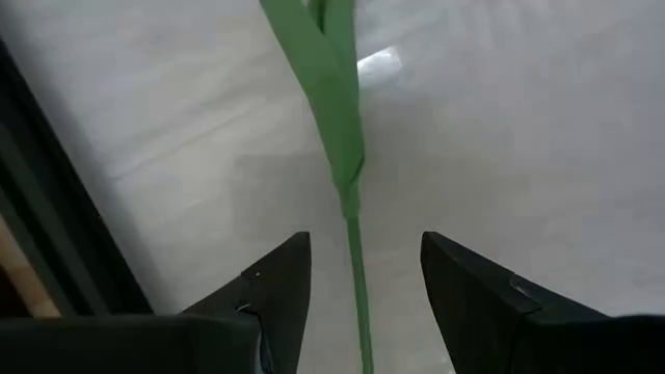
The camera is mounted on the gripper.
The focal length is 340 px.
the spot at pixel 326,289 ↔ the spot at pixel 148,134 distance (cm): 10
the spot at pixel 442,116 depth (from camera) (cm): 13
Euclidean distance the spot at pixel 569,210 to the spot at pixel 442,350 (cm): 8
